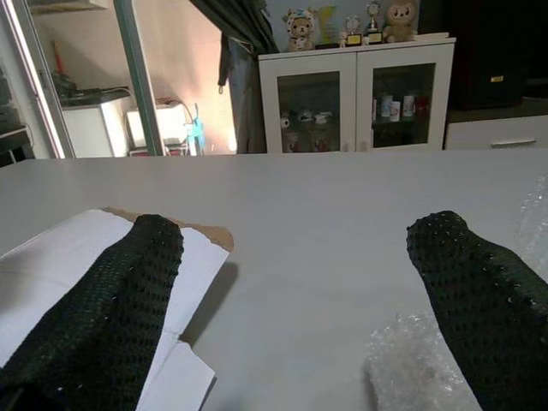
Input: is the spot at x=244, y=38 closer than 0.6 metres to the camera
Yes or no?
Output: no
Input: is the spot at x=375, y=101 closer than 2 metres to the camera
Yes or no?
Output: yes
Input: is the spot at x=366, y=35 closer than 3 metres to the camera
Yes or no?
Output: yes
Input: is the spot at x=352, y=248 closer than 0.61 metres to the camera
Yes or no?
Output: yes
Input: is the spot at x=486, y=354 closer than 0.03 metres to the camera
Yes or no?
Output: no
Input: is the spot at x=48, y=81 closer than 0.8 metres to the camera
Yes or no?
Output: no
